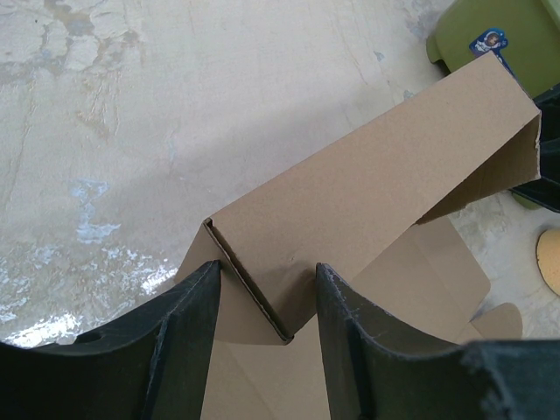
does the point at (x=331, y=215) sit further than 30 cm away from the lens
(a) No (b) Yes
a

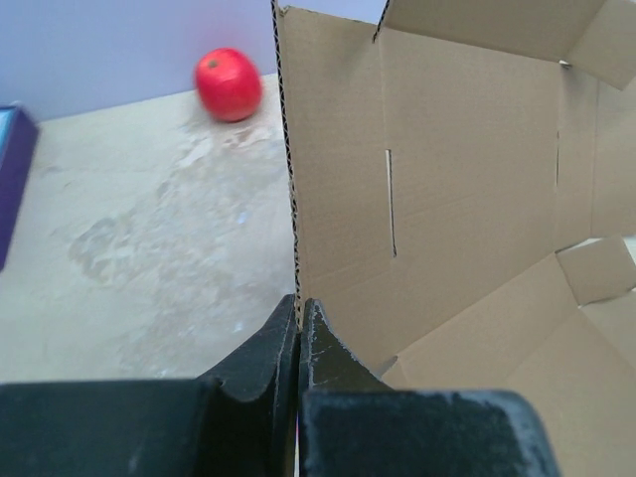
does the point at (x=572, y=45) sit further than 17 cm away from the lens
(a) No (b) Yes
b

